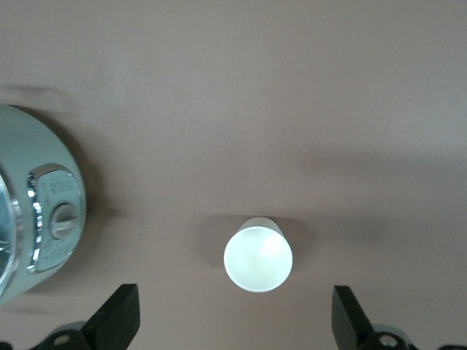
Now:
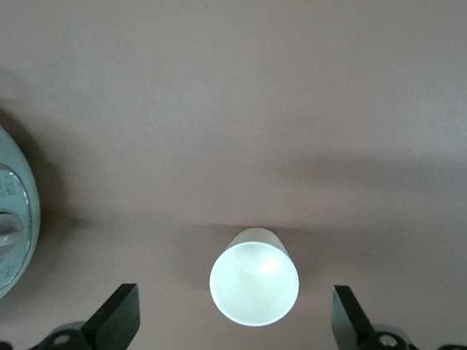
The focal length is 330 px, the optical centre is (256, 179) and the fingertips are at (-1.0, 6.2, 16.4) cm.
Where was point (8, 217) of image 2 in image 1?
[69, 207]
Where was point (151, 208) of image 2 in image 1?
[174, 200]
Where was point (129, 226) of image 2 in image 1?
[156, 216]
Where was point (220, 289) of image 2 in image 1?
[231, 265]
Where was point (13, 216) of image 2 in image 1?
[71, 206]
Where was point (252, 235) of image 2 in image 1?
[256, 222]
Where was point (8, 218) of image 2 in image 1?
[68, 208]
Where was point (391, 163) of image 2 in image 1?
[387, 157]
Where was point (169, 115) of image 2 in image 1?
[189, 125]
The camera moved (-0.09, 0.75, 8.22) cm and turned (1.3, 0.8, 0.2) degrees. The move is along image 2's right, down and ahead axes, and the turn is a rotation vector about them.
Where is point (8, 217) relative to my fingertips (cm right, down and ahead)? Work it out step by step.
Same point in image 1: (69, 207)
Lens distortion: small
With the camera's turn undone = (69, 207) rotated by (-1.3, -0.8, -0.2) degrees = (63, 215)
Parallax in x = 63 - 8 = 55 px
Pixels from centre = 63 - 256 = -193 px
Depth = (focal length · move right - pixels from centre · move ahead) / parallax = (330 · (-0.09) - (-193) · 8.22) / 55 = (-29.7 - (-1586.46)) / 55 = 1556.76 / 55 = 28.3 cm
Right of the camera ≈ -21.5 cm
Down from the camera ≈ 3.3 cm
Offset = (right, down, depth) - fingertips = (-21.5, 3.3, 28.3) - (-1.0, 6.2, 16.4) = (-20.5, -2.9, 11.9) cm
Between the fingers? no
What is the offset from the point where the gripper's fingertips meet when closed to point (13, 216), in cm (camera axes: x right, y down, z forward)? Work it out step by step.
Same point in image 1: (71, 206)
Lens distortion: small
With the camera's turn undone = (71, 206) rotated by (-1.3, -0.8, -0.2) degrees = (65, 214)
Parallax in x = 65 - 13 = 52 px
Pixels from centre = 65 - 256 = -191 px
Depth = (focal length · move right - pixels from centre · move ahead) / parallax = (330 · (-0.09) - (-191) · 8.22) / 52 = (-29.7 - (-1570.02)) / 52 = 1540.32 / 52 = 29.6 cm
Right of the camera ≈ -22.1 cm
Down from the camera ≈ 3.4 cm
Offset = (right, down, depth) - fingertips = (-22.1, 3.4, 29.6) - (-1.0, 6.2, 16.4) = (-21.1, -2.8, 13.2) cm
Between the fingers? no
